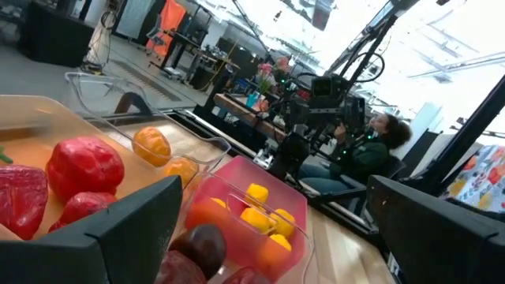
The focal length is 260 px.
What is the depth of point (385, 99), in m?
4.675
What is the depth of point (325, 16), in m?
4.647
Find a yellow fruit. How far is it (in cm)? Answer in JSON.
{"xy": [282, 228], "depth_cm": 44.4}
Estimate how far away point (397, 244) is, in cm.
8.8
